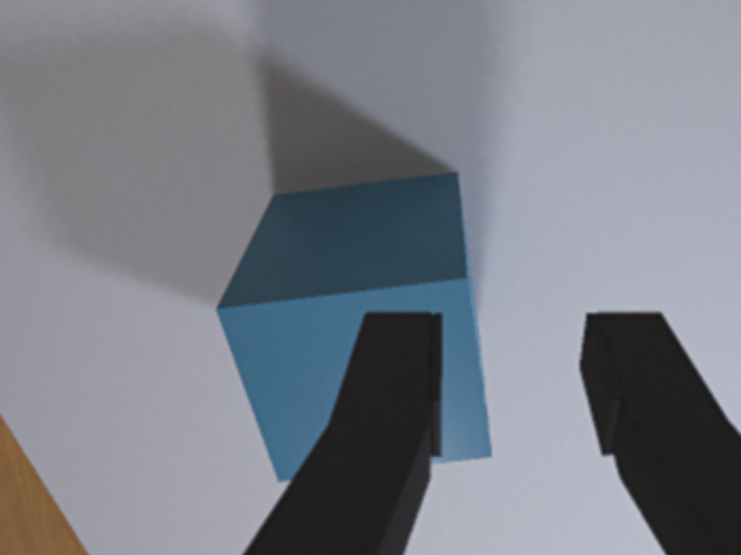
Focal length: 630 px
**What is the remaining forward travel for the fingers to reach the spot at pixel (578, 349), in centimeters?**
10.2 cm

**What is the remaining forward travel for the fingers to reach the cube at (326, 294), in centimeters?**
4.5 cm

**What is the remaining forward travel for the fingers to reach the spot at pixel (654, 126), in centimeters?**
10.6 cm

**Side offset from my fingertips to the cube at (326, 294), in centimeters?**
Left: 3.7 cm

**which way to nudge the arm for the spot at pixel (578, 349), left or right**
Right

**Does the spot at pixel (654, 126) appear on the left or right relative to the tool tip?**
Right

